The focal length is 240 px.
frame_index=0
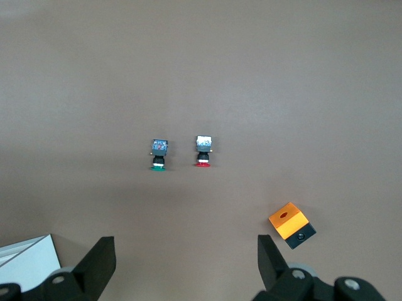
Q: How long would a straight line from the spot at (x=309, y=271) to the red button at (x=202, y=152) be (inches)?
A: 17.0 inches
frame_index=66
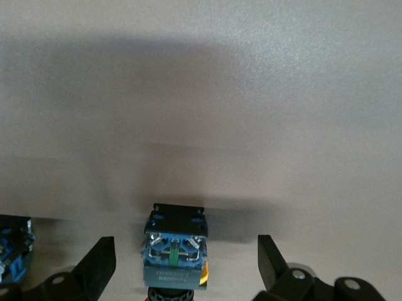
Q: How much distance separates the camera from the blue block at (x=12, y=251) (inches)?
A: 5.6 inches
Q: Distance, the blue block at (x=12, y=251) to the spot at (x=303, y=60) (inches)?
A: 7.7 inches
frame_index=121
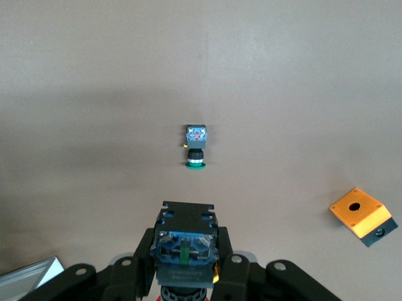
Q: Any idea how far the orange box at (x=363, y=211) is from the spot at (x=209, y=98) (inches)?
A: 14.4 inches
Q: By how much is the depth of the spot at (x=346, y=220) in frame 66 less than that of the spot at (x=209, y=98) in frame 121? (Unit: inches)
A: 10.7 inches
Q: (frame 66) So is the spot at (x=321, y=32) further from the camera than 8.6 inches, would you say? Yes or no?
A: No
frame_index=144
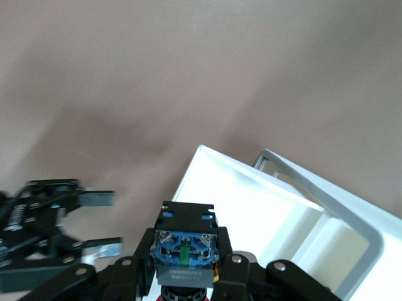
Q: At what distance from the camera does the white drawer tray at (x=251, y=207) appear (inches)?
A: 12.4 inches
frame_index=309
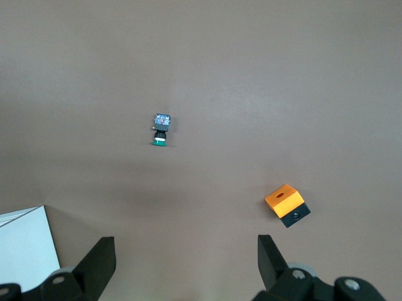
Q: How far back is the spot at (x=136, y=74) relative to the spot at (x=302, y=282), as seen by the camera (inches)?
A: 20.2 inches
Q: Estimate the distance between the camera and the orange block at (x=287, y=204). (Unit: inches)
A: 22.8 inches
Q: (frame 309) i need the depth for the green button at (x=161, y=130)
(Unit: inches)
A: 23.6 inches
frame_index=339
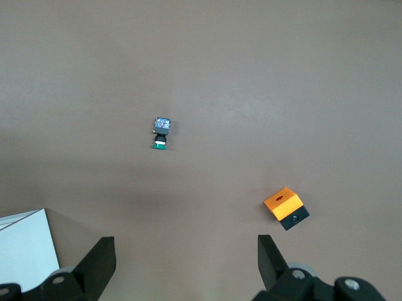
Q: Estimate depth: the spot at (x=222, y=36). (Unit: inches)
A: 24.3 inches
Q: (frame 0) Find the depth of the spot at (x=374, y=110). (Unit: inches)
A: 23.9 inches
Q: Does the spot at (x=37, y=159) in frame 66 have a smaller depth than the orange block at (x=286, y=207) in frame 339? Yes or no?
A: Yes
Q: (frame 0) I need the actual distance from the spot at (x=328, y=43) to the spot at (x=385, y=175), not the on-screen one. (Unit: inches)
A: 14.5 inches
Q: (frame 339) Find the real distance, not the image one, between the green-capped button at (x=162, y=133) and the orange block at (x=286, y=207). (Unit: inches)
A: 13.9 inches
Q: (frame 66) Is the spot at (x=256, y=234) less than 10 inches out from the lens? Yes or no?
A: Yes
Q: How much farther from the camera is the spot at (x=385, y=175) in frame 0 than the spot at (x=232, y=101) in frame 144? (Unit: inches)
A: 7.9 inches
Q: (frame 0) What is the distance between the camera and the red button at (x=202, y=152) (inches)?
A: 23.8 inches
